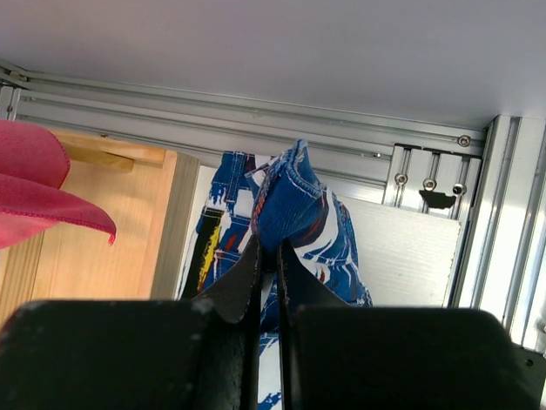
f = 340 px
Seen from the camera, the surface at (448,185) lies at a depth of 35.6 cm.
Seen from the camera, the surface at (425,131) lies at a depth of 38.3 cm.
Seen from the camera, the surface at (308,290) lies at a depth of 8.8 cm.
